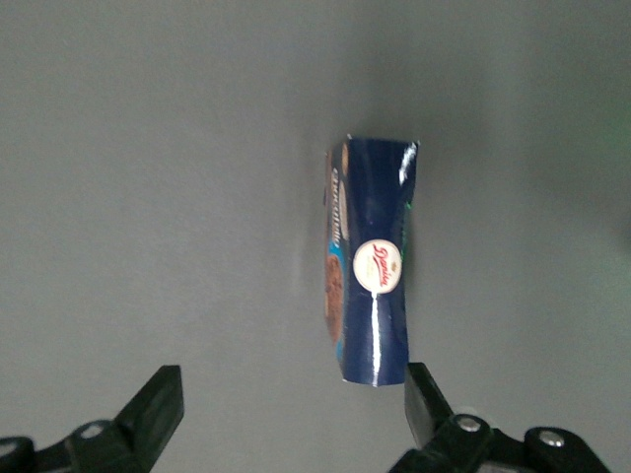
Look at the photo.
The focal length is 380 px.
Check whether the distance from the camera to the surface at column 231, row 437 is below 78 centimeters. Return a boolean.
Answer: True
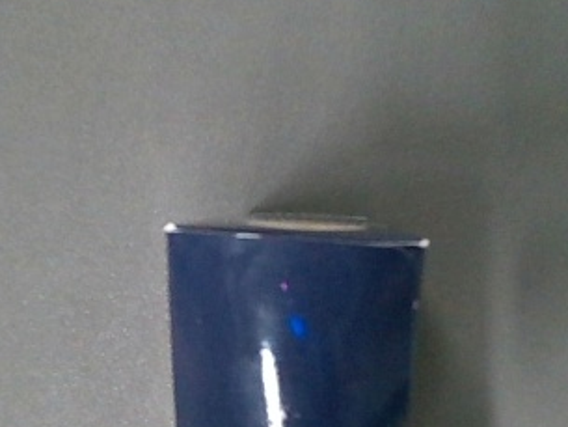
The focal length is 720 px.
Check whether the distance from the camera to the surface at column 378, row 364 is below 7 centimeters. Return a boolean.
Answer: False
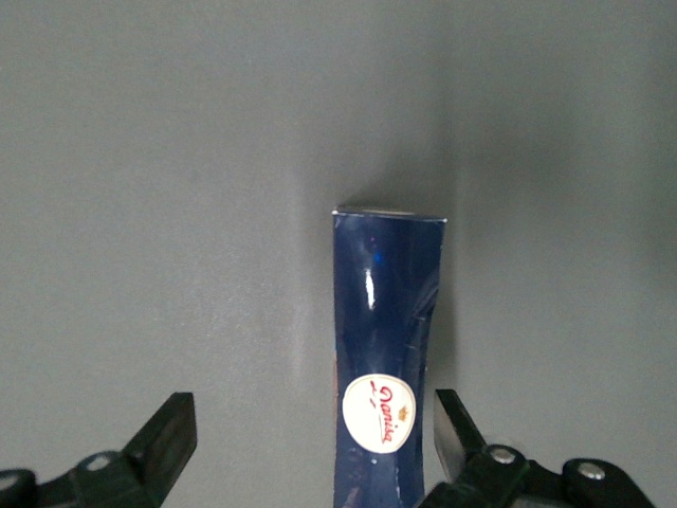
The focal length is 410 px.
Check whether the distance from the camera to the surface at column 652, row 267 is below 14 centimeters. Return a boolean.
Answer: False
